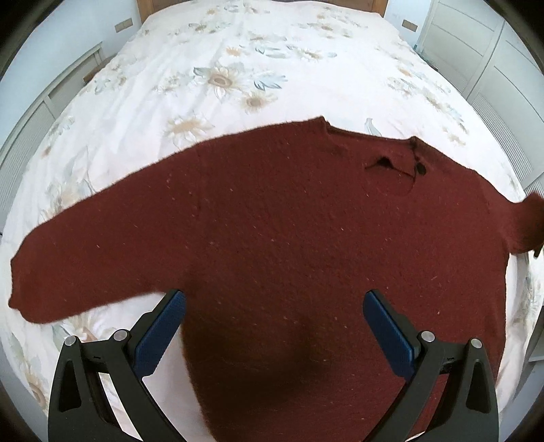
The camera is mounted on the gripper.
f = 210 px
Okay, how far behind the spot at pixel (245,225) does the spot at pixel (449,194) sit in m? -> 0.034
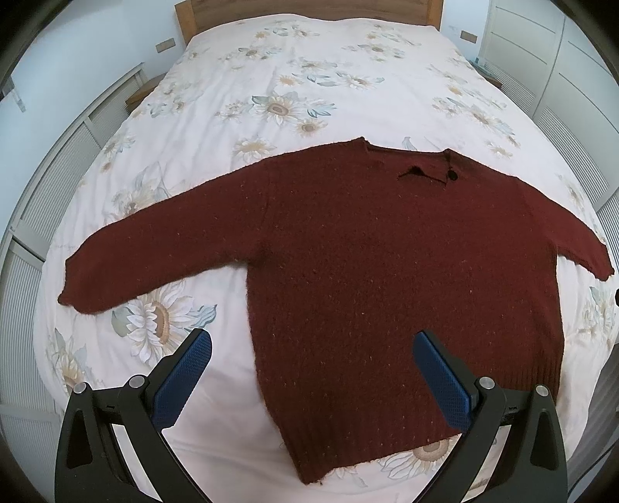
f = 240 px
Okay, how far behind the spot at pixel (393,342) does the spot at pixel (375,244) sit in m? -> 0.053
